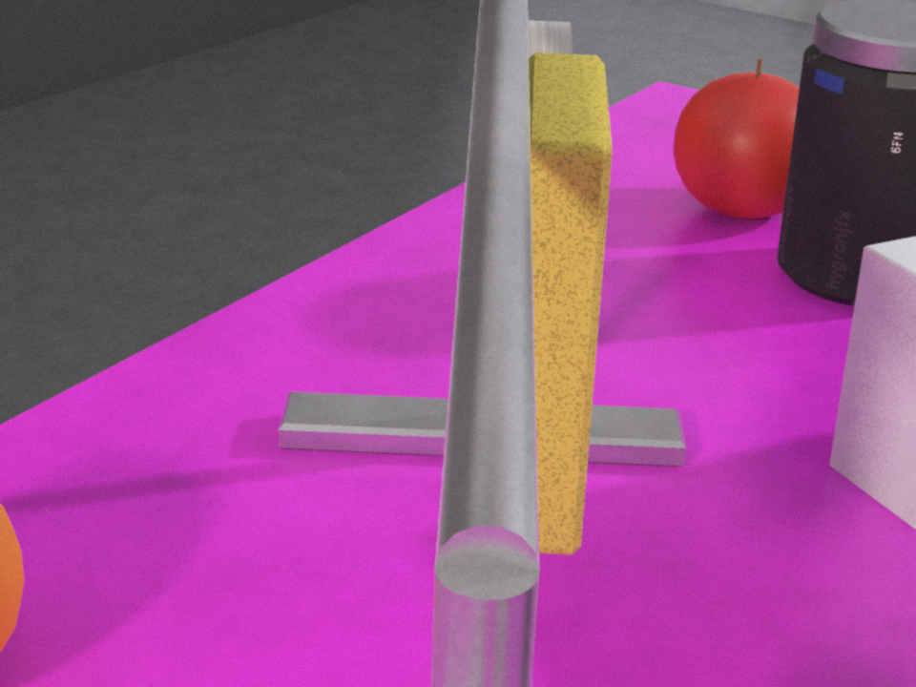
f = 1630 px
Query: How far off is the point at (574, 381) from whoever took this picture, in centimeters?
Result: 37.2
Query: How far off is the point at (385, 114) from whoever took this picture, in centimeters?
Result: 357.8
Query: How far off is the point at (884, 313) from whoever took this picture, in centimeters?
Result: 60.3
